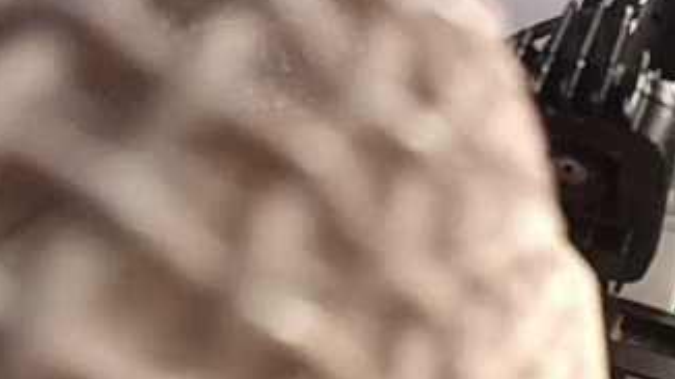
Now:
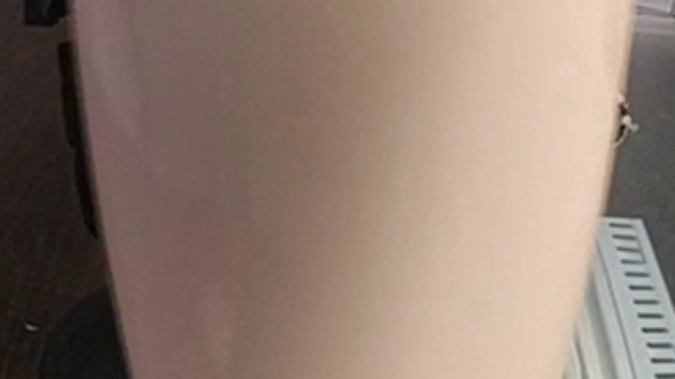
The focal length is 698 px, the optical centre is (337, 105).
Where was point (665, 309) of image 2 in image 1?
out of view
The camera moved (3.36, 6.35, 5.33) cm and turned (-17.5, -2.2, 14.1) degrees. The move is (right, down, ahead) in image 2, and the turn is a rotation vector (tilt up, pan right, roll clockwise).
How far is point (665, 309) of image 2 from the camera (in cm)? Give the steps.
Match in image 1: out of view, so can't triangulate
Depth by eye ~ 38.4 cm
